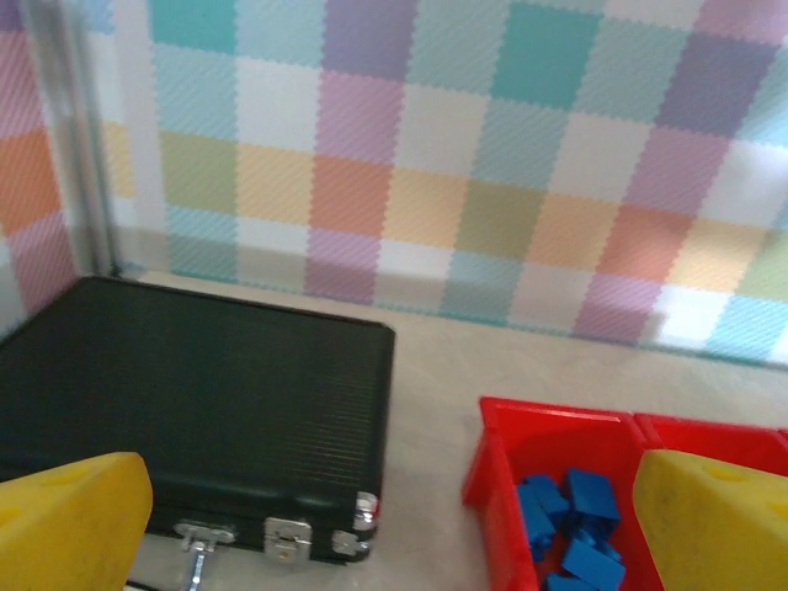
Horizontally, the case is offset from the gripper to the left.
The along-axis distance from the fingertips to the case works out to 188 millimetres.
